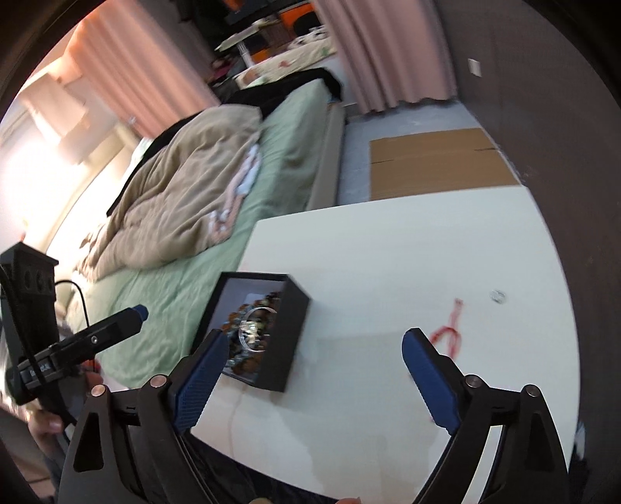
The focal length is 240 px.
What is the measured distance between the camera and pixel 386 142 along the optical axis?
1159mm

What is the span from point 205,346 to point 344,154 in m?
1.36

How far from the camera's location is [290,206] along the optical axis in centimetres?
57.2

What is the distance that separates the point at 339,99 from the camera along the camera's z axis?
1.17m

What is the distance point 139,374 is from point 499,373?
55.6cm

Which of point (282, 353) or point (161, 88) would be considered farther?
point (161, 88)

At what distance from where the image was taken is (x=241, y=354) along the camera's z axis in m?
0.24

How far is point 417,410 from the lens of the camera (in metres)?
0.17

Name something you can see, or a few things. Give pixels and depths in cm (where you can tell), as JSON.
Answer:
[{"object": "red cord", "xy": [450, 330]}, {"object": "box", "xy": [289, 345], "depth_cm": 24.2}, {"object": "ring", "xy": [498, 296]}]

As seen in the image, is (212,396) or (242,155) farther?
(242,155)

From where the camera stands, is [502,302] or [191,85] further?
[191,85]

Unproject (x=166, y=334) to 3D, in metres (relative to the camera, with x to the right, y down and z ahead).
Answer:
(-0.272, 0.125, 0.369)

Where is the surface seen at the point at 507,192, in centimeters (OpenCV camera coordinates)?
(26.0, -10.0, 23.1)

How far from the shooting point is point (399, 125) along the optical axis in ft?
3.99

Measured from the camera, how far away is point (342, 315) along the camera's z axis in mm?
255

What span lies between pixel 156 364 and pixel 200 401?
14.62 inches

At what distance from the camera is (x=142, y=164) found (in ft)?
2.31

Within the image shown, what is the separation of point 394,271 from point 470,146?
111.5cm
